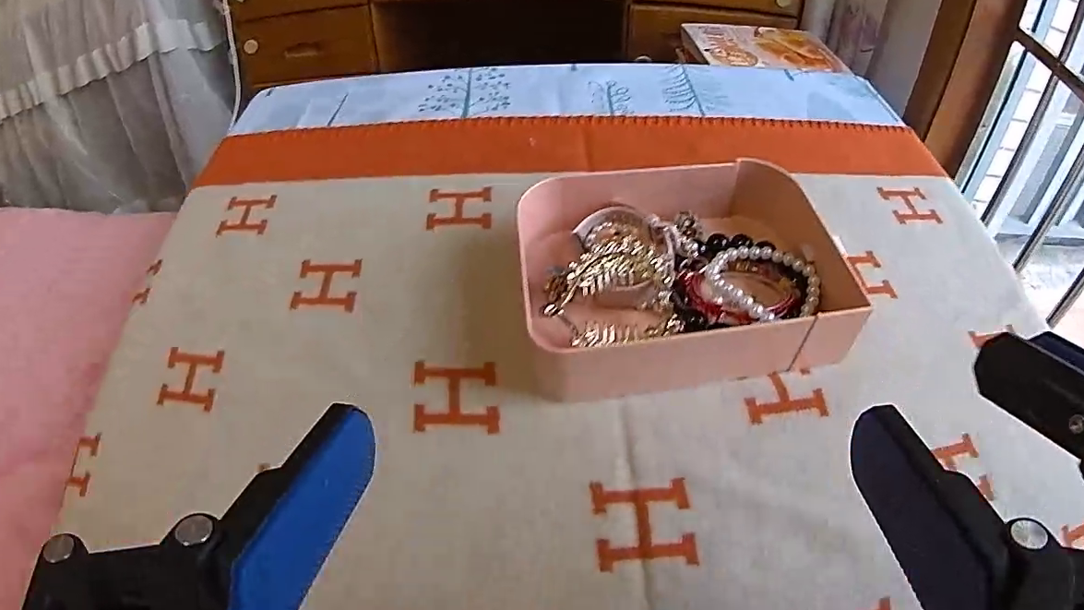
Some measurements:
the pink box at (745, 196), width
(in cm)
~18.7 centimeters
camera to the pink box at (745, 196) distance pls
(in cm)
~37.6 centimeters
